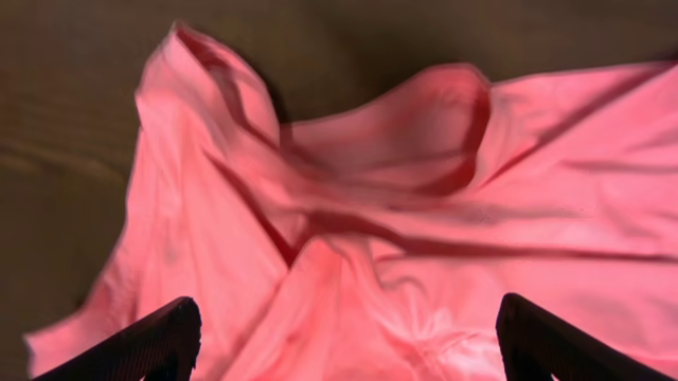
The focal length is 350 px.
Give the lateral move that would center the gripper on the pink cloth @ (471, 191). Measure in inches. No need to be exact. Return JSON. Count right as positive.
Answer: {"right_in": 4}
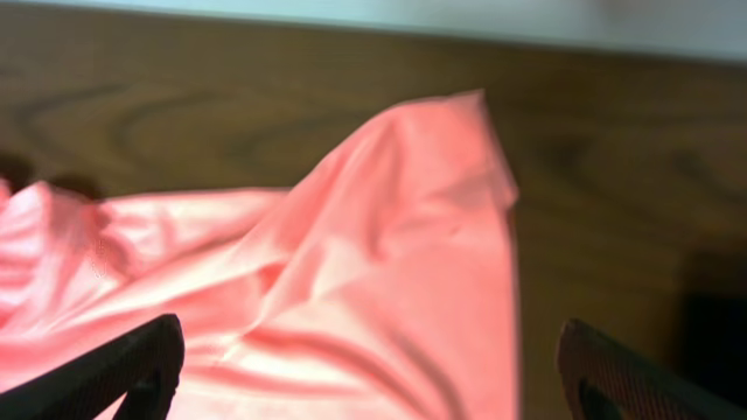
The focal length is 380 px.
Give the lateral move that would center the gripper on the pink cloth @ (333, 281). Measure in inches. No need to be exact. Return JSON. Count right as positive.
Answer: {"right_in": -1}
